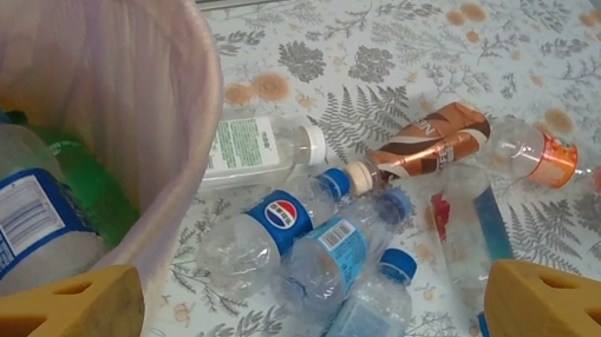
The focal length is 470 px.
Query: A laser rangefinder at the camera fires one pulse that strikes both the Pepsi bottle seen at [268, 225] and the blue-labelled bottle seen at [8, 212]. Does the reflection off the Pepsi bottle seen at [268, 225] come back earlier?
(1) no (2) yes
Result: (1)
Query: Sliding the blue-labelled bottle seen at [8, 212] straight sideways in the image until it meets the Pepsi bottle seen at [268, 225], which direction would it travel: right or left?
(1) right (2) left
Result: (1)
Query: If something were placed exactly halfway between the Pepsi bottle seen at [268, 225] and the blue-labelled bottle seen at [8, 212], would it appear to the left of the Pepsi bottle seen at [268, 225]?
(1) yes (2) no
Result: (1)
